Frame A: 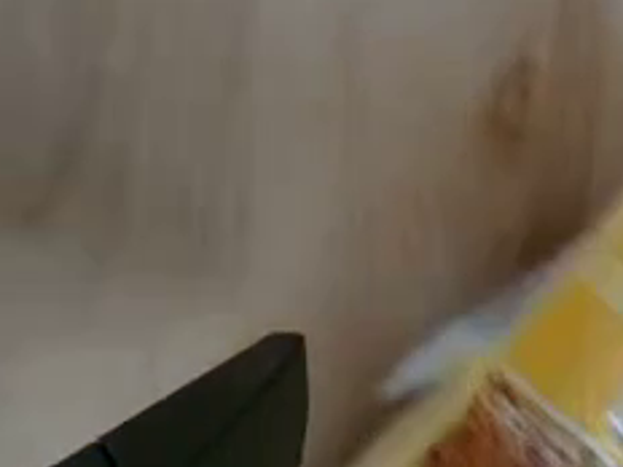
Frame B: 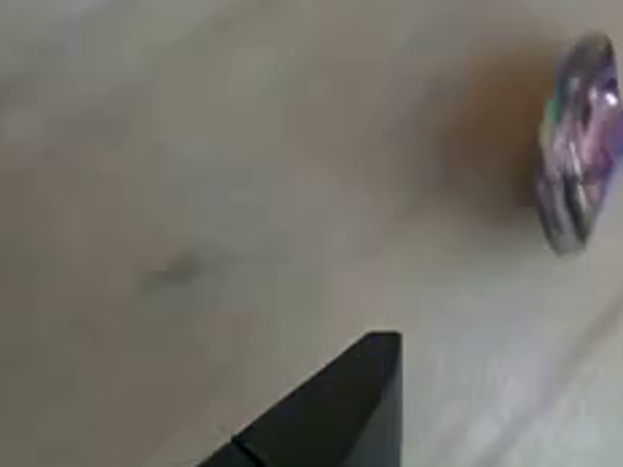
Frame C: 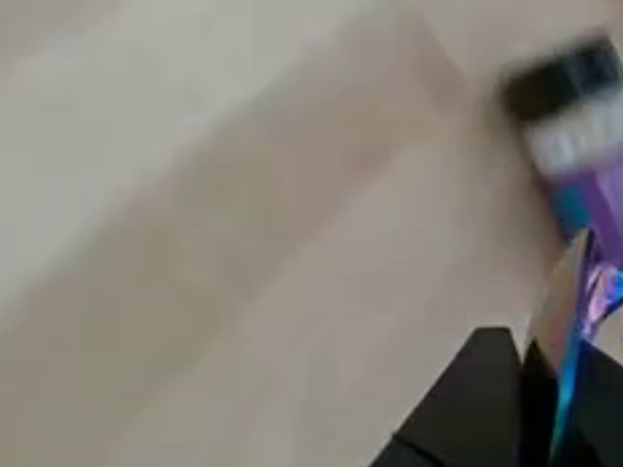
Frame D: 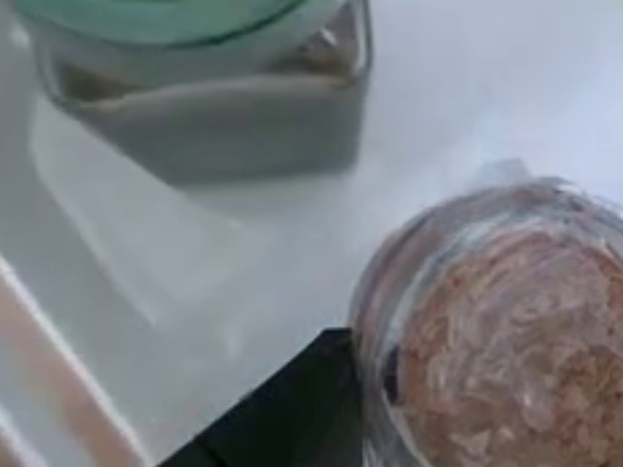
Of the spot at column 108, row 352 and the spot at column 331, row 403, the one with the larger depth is the spot at column 108, row 352.
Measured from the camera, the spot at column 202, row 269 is 0.19 m away.
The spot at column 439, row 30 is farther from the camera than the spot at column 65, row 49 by 0.10 m.
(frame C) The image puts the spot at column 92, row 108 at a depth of 0.26 m.
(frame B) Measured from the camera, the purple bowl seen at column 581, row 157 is 0.13 m away.
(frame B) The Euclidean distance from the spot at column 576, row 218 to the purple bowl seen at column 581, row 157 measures 0.01 m.
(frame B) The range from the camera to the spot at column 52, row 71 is 0.09 m.
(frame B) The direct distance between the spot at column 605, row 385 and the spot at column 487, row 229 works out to 0.05 m.
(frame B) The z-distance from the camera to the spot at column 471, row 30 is 0.13 m.
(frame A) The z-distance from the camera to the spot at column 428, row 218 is 0.13 m.
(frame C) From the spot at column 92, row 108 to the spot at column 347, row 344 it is 0.11 m.
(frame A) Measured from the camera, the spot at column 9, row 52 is 0.10 m away.
